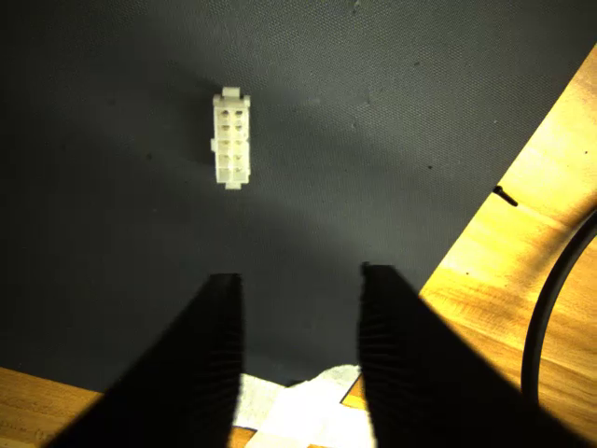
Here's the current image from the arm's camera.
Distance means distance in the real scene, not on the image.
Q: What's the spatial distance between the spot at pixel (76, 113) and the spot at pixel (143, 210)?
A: ~36 millimetres
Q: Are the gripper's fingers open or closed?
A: Open
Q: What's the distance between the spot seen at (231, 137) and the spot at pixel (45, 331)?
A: ~98 millimetres
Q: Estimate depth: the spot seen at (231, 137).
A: ~170 millimetres
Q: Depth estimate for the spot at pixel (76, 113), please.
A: ~174 millimetres
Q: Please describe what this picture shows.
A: The picture shows a small white plastic piece with rows of holes lying on a dark mat over a wooden surface, with two dark gripper fingers at the bottom, pale tape between them and a black cable at the right.
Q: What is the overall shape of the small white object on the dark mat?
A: An elongated rectangular block
